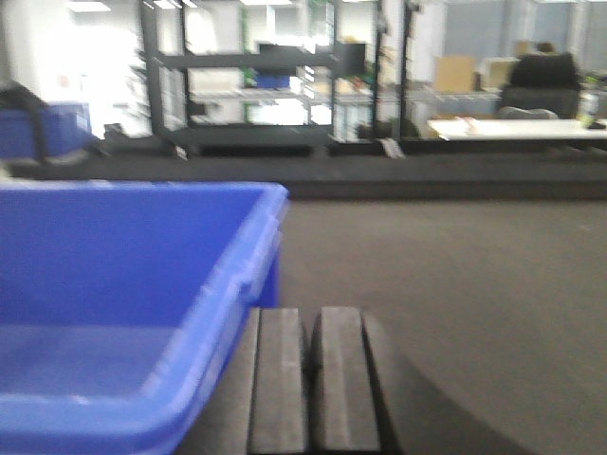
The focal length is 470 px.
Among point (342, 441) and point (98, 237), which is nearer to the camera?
point (342, 441)

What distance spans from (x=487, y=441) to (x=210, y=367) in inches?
6.09

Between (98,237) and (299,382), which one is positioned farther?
(98,237)

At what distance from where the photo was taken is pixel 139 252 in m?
0.511

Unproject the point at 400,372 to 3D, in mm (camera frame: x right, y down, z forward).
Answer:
(18, 30, 87)

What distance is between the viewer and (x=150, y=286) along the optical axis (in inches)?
20.58

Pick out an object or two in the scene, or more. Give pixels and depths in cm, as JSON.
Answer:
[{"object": "bin", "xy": [115, 257], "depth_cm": 51.3}, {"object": "belt", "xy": [446, 275], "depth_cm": 67.7}]

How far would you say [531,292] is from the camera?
62.0cm

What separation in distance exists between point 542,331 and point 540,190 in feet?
1.967

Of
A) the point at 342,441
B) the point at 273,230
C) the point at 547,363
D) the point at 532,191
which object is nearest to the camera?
the point at 342,441

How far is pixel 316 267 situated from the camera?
0.711 m

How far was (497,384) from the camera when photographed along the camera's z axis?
442 millimetres

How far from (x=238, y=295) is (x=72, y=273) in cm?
33.6

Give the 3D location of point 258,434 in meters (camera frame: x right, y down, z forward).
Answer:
(-0.007, 0.035, 0.074)

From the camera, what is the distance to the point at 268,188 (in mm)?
488

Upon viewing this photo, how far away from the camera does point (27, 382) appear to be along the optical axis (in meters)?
0.453

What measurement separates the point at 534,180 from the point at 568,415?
0.733 meters

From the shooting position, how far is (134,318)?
536 millimetres
